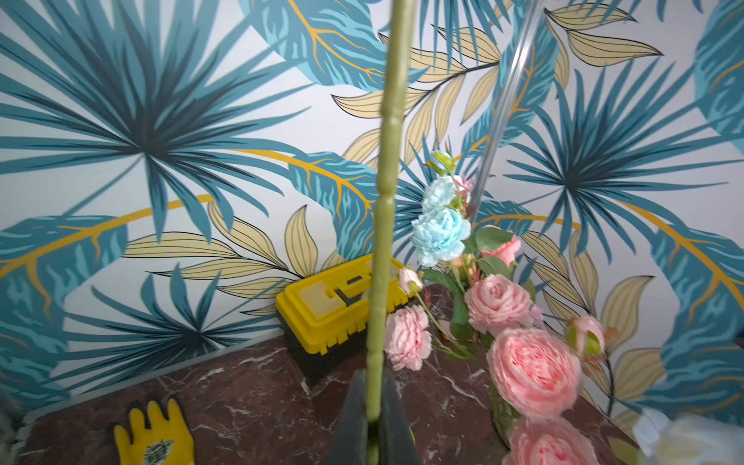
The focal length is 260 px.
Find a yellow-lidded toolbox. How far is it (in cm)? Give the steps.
Location: (321, 304)
Opposite edges: (320, 272), (347, 339)
Size in the image = √((347 − 320)² + (339 − 272)²) = 72 px
Actual size ≈ 17.2 cm
Depth = focal length × actual size ÷ size in the image = 260 × 17.2 ÷ 72 = 62.1 cm
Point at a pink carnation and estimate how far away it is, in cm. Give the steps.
Location: (536, 367)
Opposite edges: (509, 402), (559, 341)
Size in the image = √((559 − 509)² + (402 − 341)²) = 79 px
Actual size ≈ 7.0 cm
Depth = focal length × actual size ÷ size in the image = 260 × 7.0 ÷ 79 = 23.0 cm
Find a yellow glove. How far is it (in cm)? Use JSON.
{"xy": [164, 444], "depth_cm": 46.8}
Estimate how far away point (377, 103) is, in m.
0.631
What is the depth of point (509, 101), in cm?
80.9
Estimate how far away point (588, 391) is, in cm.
73.2
